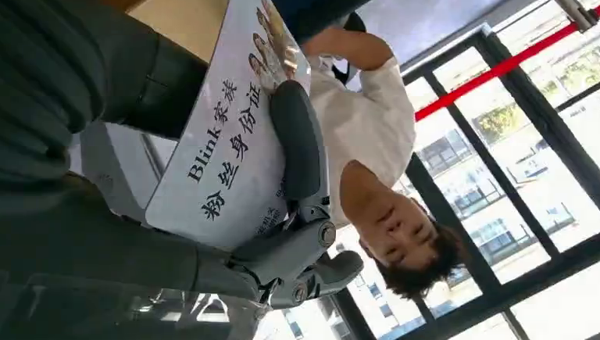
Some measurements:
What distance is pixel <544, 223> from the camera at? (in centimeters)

325.6

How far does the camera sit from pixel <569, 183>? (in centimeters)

325.1

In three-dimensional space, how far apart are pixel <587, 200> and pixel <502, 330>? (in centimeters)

152.1

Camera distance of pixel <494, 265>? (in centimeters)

332.3

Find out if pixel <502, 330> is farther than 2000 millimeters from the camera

yes

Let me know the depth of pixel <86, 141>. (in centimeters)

132.6

